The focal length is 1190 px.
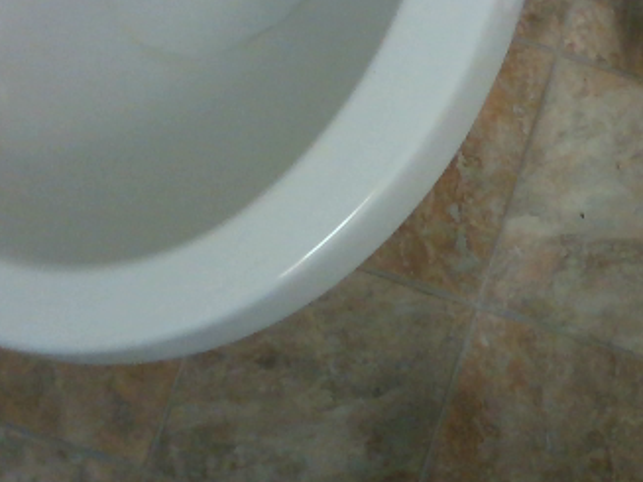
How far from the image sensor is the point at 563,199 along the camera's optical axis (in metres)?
0.871

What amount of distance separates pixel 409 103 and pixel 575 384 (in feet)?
1.401

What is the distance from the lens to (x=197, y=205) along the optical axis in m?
0.577

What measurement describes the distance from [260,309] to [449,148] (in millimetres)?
113

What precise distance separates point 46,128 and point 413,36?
0.749ft

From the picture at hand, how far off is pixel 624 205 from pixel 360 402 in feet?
0.799

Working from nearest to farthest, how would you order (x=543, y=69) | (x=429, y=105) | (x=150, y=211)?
(x=429, y=105) → (x=150, y=211) → (x=543, y=69)

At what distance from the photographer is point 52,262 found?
54.2 cm

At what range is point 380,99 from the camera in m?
0.511

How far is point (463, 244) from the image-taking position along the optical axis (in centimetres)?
87.9

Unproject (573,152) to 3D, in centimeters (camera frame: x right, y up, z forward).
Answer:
(18.6, 6.5, 86.9)

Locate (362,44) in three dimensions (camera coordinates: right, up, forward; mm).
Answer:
(20, 94, 567)

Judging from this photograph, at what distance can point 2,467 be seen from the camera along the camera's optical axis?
91.9cm

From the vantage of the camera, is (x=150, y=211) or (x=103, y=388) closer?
(x=150, y=211)

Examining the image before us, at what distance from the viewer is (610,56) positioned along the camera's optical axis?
865 millimetres

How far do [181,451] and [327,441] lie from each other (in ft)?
0.357

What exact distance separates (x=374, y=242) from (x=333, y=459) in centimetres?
39.4

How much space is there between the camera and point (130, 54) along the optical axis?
69.2 centimetres

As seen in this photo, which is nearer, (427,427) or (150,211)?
(150,211)

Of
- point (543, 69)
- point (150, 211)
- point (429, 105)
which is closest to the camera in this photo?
point (429, 105)

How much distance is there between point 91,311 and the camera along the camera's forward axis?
0.529 metres

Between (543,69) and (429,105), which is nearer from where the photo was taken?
(429,105)

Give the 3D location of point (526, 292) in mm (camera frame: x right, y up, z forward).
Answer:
(151, -38, 876)
